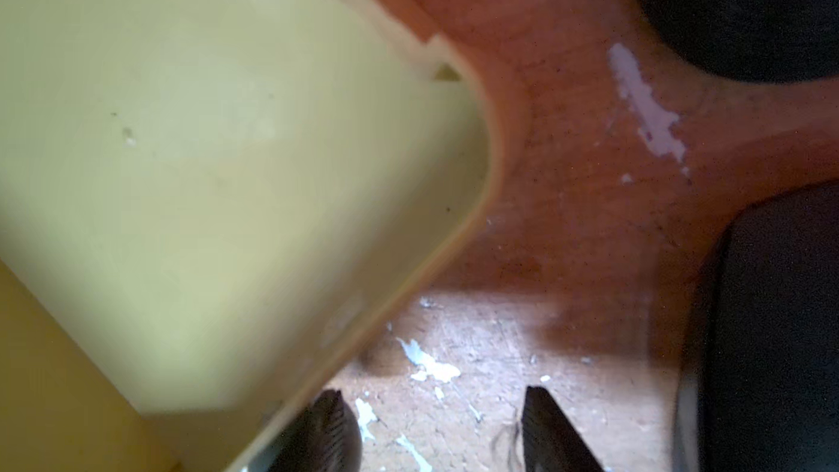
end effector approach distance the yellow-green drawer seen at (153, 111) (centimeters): 4.8
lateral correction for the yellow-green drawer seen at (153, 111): left
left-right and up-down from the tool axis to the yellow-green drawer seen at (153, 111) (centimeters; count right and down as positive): -8.2, -5.4
